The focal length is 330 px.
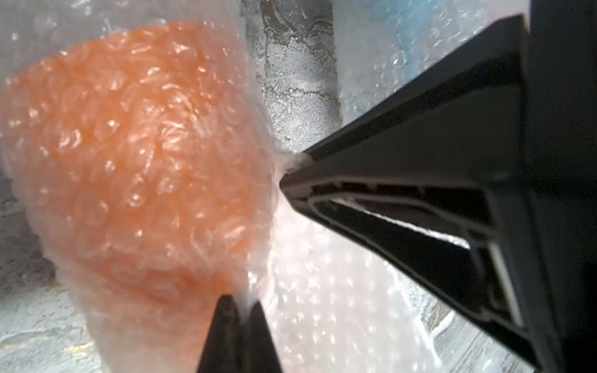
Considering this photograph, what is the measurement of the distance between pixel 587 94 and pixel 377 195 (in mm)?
45

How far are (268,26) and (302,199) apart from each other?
0.427 feet

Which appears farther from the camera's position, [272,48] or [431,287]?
[272,48]

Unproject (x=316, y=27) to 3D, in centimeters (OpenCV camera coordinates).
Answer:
(1.2, -10.5, 22.5)

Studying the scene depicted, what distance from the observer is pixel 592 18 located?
6.5 cm

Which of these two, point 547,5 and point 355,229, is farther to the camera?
point 355,229

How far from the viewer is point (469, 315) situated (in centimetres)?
10.7

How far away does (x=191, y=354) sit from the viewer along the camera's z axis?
14.0 cm

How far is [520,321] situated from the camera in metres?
0.088

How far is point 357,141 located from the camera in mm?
98

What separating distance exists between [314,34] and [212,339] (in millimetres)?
198

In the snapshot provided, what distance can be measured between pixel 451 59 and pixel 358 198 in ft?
0.140

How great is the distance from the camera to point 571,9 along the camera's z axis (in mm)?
68

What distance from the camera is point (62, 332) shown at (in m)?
0.141

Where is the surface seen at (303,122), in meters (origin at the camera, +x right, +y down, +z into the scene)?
(0.002, -0.040, 0.218)

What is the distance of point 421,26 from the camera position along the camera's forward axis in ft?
0.600

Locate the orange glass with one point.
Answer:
(135, 138)

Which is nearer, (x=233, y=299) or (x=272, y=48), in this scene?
(x=233, y=299)
